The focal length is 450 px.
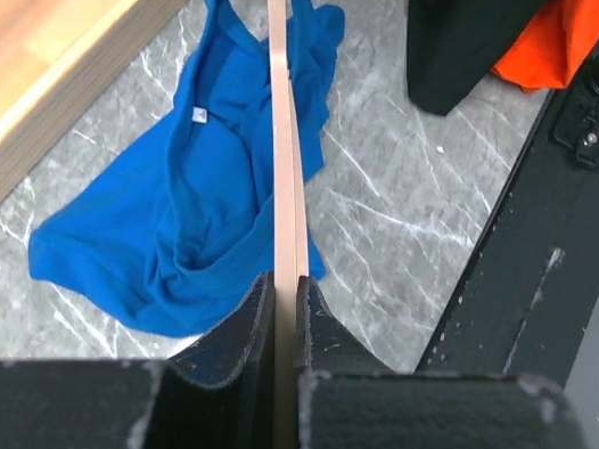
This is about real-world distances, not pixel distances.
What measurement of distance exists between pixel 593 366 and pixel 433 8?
0.372 meters

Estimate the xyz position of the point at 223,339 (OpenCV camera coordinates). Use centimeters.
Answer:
(-1.5, 2.3, 9.0)

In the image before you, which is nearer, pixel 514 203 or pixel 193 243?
pixel 193 243

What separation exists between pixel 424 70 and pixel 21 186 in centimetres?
40.0

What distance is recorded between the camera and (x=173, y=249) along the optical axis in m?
0.338

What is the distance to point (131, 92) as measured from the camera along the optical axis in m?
0.448

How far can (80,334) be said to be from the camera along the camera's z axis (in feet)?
1.247

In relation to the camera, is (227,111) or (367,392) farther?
(227,111)

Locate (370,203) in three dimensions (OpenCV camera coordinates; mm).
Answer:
(68, -20, 427)

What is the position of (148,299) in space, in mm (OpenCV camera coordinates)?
(-125, 62, 371)

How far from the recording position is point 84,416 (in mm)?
32

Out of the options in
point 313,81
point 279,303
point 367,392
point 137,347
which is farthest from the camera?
point 313,81

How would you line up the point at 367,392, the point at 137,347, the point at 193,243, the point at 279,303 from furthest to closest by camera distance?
the point at 137,347 > the point at 193,243 > the point at 279,303 > the point at 367,392

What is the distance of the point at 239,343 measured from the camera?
8.7 centimetres

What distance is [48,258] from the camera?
37.5 centimetres

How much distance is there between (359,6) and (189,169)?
0.275 metres

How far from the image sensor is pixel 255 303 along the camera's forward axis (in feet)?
0.368

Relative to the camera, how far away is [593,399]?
0.383 metres

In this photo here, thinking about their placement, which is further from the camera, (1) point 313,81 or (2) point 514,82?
(2) point 514,82

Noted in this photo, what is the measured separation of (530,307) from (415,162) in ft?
0.569

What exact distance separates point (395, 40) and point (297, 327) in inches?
17.98

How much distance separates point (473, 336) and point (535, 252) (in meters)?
0.105

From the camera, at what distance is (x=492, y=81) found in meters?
0.475
